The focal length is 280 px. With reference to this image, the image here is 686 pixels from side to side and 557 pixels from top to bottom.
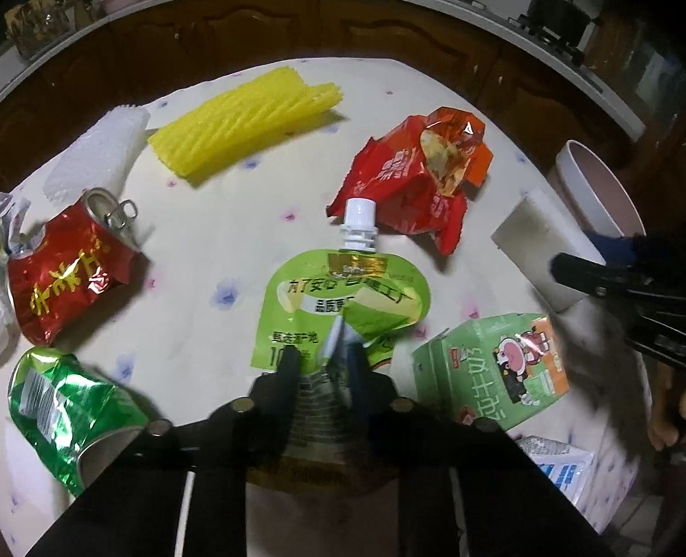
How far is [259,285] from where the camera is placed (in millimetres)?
144

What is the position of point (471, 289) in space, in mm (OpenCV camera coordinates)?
(79, 6, 161)

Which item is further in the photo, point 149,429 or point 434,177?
point 434,177

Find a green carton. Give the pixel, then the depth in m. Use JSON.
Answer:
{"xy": [494, 370], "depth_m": 0.121}

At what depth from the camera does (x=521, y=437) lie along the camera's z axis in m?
0.123

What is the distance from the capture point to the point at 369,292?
11.9cm

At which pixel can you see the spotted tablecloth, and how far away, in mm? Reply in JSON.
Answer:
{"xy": [224, 238], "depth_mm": 153}

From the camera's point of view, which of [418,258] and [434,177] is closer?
[434,177]

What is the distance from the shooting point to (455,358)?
0.115 metres

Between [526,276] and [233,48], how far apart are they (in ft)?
2.675

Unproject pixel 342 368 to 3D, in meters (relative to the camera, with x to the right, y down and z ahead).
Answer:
(0.000, 0.037, 0.111)

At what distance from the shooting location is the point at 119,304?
0.411 ft

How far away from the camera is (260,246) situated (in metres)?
0.154

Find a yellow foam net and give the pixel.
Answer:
(247, 123)

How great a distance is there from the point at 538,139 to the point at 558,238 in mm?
718

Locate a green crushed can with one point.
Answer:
[66,407]

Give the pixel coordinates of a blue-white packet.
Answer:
[563,466]

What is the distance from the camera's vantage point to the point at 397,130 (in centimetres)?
15.9

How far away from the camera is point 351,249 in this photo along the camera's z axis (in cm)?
13.9

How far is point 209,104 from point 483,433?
254 millimetres

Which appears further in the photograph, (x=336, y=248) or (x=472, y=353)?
(x=336, y=248)

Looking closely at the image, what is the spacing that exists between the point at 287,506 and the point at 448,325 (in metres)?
0.126

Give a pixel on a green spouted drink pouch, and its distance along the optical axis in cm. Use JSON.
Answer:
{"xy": [341, 297], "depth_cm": 12.2}
